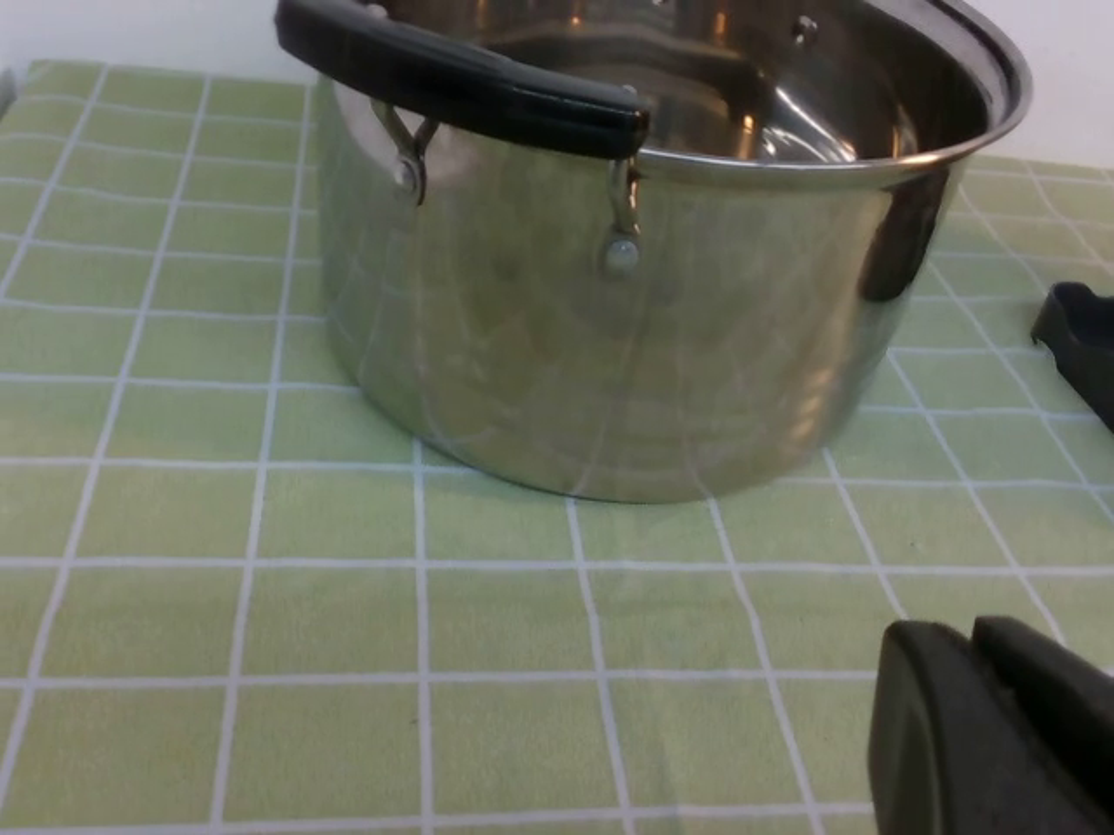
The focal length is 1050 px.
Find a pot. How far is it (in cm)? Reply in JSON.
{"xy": [644, 296], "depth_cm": 28.0}
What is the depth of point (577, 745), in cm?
27.7
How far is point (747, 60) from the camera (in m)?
0.446
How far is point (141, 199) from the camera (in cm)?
45.5
